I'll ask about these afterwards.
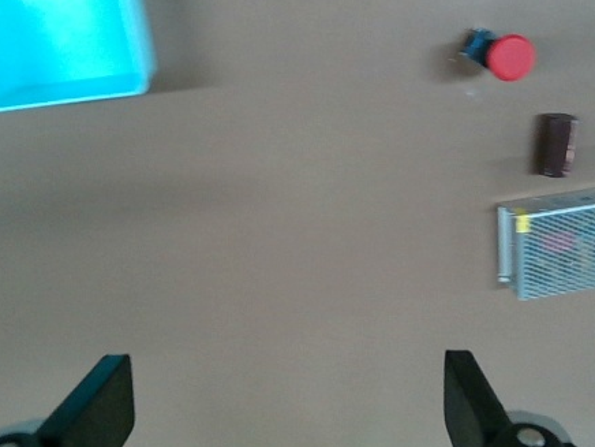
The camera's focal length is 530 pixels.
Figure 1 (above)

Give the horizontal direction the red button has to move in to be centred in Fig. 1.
left
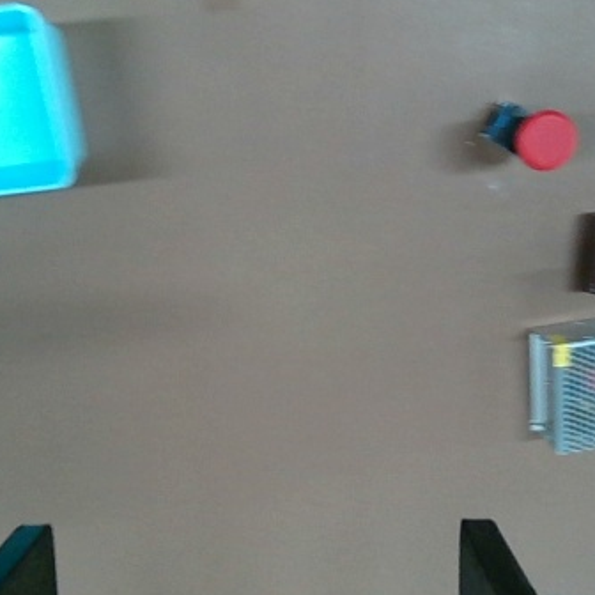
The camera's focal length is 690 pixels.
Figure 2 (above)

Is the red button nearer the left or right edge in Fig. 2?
right
